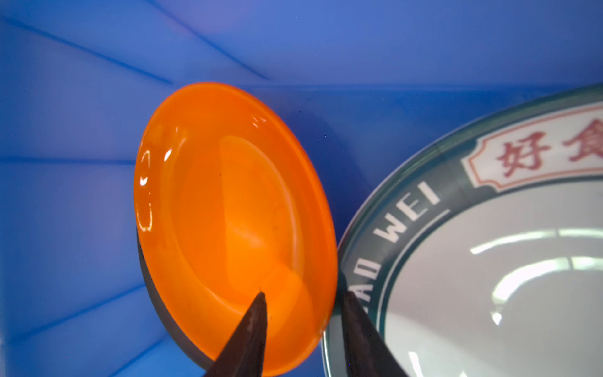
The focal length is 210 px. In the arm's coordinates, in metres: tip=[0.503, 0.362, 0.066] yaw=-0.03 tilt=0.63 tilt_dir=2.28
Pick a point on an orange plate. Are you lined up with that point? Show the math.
Orange plate: at (237, 234)
Spot straight below the gripper: (307, 296)
Offset right in the image ≈ -0.051 m
Offset up in the image ≈ 0.021 m
Image right, in the arm's axes = (cos(yaw), sin(yaw)) = (cos(-0.03), sin(-0.03)) = (1.000, -0.030)
Image up, in the arm's axes = (-sin(yaw), cos(yaw)) = (0.030, 1.000)
Move = offset right · image right + offset up · image up = -0.051 · (1.000, -0.030) + 0.021 · (0.030, 1.000) = (-0.050, 0.023) m
Goal = tip + move = (0.503, 0.362) + (-0.050, 0.023) = (0.453, 0.385) m
Distance to move = √((-0.050)² + 0.023²) = 0.055 m
Lined up (within 0.02 m)? 0.055 ≥ 0.02, so no
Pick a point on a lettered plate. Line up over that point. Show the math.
Lettered plate: at (472, 244)
Spot straight below the gripper: (307, 296)
Offset right in the image ≈ 0.065 m
Offset up in the image ≈ 0.028 m
Image right, in the arm's axes = (cos(yaw), sin(yaw)) = (cos(-0.03), sin(-0.03)) = (1.000, -0.030)
Image up, in the arm's axes = (-sin(yaw), cos(yaw)) = (0.030, 1.000)
Move = offset right · image right + offset up · image up = 0.065 · (1.000, -0.030) + 0.028 · (0.030, 1.000) = (0.066, 0.026) m
Goal = tip + move = (0.503, 0.362) + (0.066, 0.026) = (0.569, 0.388) m
Distance to move = √(0.066² + 0.026²) = 0.071 m
Lined up already (within 0.02 m)? 0.071 ≥ 0.02, so no
